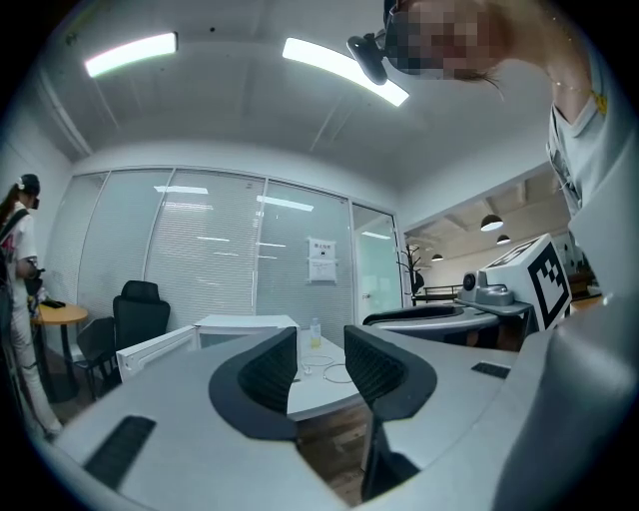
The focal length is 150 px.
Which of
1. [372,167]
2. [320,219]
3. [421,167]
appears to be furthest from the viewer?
[372,167]

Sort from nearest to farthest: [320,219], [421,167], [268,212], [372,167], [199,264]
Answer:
[199,264]
[268,212]
[320,219]
[421,167]
[372,167]

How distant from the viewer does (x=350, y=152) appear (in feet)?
7.004

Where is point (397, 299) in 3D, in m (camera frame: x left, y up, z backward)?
(-1.092, -0.633, -1.943)

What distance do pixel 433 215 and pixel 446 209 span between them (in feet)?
0.663

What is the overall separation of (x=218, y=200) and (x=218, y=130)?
1.093 m

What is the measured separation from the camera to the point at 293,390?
0.460m

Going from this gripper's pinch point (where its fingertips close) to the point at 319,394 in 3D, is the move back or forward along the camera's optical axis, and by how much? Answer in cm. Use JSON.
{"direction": "forward", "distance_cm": 33.2}

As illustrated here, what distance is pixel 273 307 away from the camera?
129.4 centimetres

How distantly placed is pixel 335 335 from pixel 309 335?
401 mm

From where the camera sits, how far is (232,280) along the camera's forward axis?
3.942 feet

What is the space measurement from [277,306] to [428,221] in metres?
2.295

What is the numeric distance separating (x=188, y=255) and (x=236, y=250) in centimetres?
44.2

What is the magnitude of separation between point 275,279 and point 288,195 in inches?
36.49

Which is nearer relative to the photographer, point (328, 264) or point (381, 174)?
point (328, 264)

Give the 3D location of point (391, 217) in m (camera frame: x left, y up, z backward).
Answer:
(-1.150, 0.614, -2.254)

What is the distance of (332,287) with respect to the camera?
1.564m

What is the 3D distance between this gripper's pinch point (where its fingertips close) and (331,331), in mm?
1545

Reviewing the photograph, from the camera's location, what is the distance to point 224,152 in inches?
53.47

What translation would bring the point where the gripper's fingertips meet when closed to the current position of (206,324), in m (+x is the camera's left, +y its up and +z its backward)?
(0.456, -0.221, -0.368)

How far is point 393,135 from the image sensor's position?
6.199ft

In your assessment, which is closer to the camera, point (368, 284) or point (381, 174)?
point (368, 284)

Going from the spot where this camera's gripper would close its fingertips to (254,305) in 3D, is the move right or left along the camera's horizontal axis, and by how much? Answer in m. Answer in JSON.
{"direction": "left", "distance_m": 0.589}

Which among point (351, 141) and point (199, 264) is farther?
point (351, 141)

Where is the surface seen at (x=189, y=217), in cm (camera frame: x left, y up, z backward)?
(123.0, 35.8, -113.0)

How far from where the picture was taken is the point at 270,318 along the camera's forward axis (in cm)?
71.6

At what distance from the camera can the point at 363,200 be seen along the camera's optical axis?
2.006m
